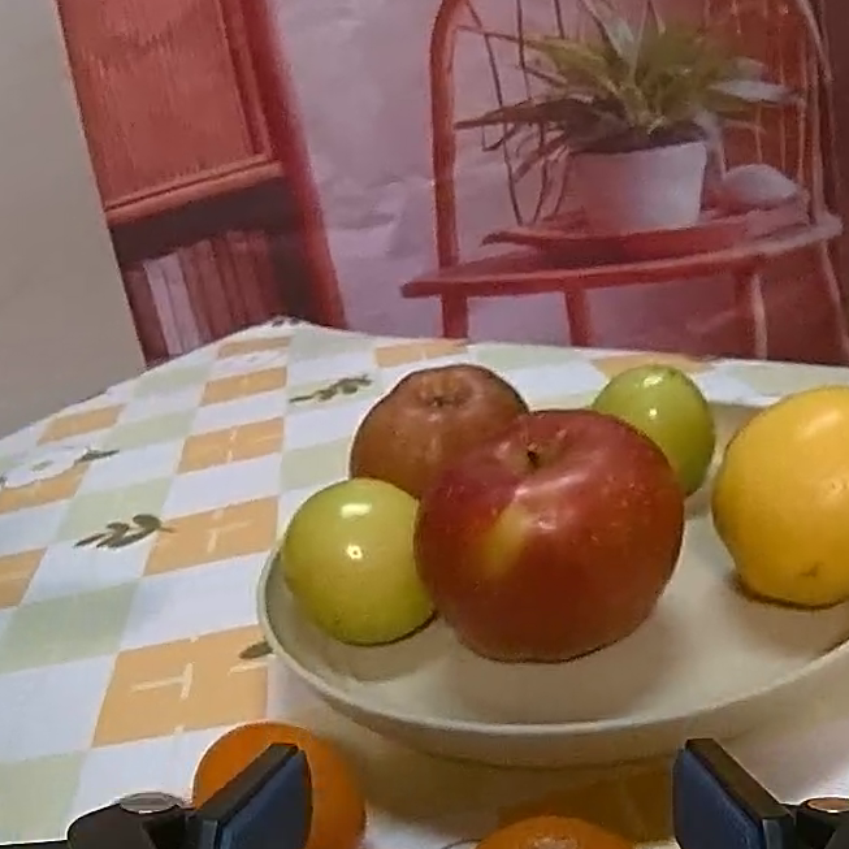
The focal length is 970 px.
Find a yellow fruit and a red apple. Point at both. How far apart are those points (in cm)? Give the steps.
Yellow fruit: at (821, 494), depth ≈ 23.4 cm
Red apple: at (546, 541), depth ≈ 22.4 cm
Offset across the image ≈ 7.1 cm
Depth offset = 23.4 - 22.4 = 1.0 cm
Straight-line distance = sqrt(offset across the image^2 + depth offset^2) = sqrt(7.1^2 + 1.0^2) = 7.2 cm
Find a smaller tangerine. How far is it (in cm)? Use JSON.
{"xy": [337, 793], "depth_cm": 19.3}
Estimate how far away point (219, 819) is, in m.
0.101
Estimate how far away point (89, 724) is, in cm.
27.4
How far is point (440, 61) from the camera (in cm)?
84.5
